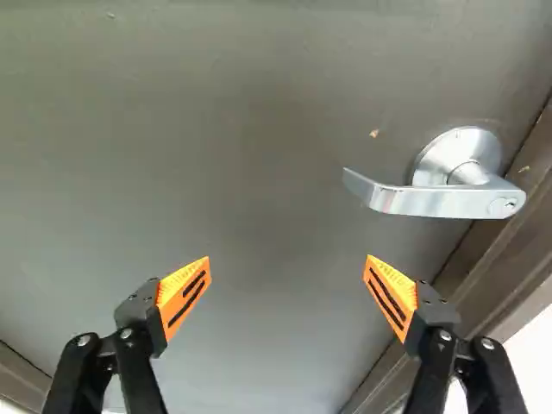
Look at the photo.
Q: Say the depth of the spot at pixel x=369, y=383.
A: ~499 millimeters.
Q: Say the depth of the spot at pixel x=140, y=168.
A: ~215 millimeters.
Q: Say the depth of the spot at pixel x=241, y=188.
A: ~226 millimeters.
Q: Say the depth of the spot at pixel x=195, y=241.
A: ~268 millimeters.
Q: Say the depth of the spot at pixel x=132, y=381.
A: ~83 millimeters.
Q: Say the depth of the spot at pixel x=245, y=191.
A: ~227 millimeters.
